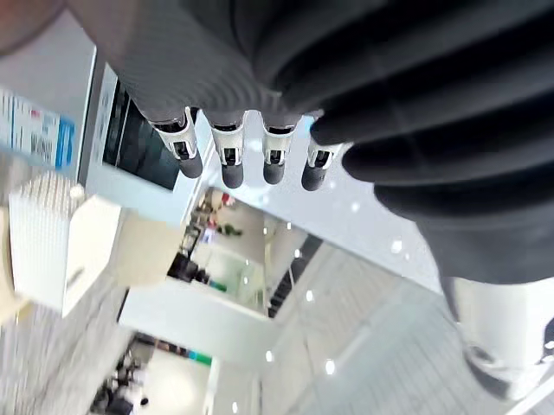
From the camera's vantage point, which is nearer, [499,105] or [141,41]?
[499,105]

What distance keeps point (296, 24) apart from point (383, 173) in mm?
47

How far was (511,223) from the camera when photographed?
0.235 ft

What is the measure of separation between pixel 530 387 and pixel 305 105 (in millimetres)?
251

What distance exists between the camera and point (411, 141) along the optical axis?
7.1 cm

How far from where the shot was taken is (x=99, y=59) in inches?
10.28

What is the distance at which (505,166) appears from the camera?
62mm

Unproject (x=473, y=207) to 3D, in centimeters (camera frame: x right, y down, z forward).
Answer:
(5.3, -0.2, 7.3)

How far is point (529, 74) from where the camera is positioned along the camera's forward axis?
0.155 feet

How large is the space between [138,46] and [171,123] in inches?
2.17

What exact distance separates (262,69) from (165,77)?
0.142 ft

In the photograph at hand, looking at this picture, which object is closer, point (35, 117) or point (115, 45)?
point (115, 45)

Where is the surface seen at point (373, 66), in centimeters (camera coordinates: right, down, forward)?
(2.2, -3.6, 6.3)

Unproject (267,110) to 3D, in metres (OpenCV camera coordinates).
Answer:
(-0.007, -0.047, 0.117)

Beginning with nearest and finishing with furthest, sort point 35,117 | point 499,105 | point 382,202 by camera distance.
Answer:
point 499,105 → point 382,202 → point 35,117

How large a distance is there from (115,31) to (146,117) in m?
0.055

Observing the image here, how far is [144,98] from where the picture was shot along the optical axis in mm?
117

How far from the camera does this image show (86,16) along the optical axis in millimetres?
81

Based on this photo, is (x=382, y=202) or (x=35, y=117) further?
(x=35, y=117)

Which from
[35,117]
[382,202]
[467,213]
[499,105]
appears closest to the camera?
[499,105]

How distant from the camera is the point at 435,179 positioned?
7.2cm

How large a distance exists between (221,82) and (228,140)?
0.218 ft

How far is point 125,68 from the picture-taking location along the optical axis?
10.0cm
